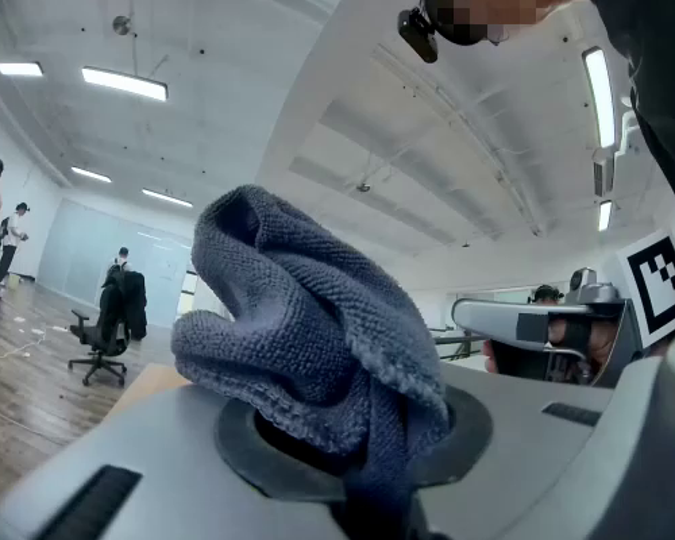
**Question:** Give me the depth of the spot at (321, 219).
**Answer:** The depth is 5343 mm.

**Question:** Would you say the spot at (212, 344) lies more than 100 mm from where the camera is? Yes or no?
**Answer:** no

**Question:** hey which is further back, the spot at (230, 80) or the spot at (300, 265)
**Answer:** The spot at (230, 80) is more distant.

